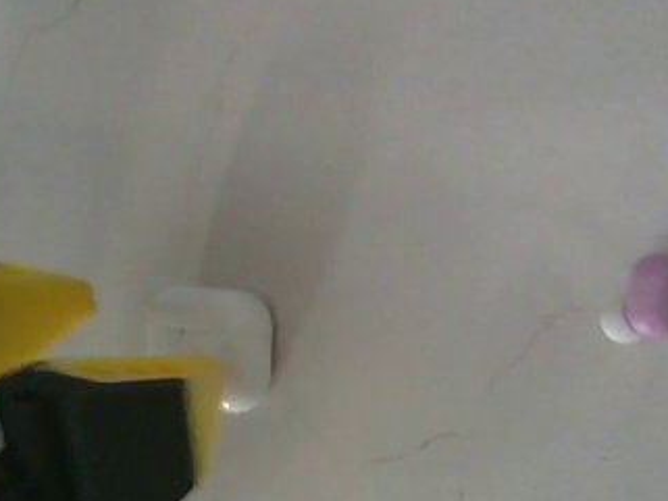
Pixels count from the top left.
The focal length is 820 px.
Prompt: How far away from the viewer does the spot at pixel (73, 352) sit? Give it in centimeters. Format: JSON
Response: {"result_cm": 40}

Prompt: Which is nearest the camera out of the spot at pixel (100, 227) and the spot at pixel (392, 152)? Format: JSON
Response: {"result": "spot at pixel (392, 152)"}

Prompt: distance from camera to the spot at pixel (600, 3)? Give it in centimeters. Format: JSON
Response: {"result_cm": 22}

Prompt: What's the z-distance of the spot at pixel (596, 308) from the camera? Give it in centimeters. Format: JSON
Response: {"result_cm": 22}

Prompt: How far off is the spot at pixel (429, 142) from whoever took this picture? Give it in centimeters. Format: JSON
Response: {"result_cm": 26}

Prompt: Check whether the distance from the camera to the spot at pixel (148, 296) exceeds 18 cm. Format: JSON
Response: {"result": true}

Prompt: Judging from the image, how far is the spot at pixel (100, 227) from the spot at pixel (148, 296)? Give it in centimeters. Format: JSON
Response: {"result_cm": 5}

